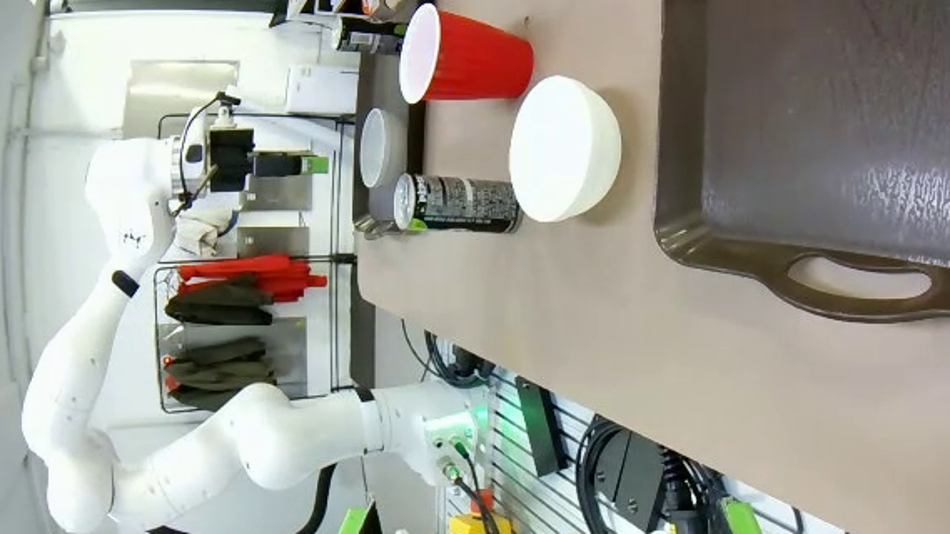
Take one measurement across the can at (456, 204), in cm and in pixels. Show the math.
Physical span: about 4.7 cm
Edges: (456, 229), (458, 179)
Span in the image = sqrt((458 - 456)^2 + (229 - 179)^2) = 50 px
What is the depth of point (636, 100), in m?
0.42
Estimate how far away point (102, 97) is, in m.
3.00
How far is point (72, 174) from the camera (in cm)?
303.3
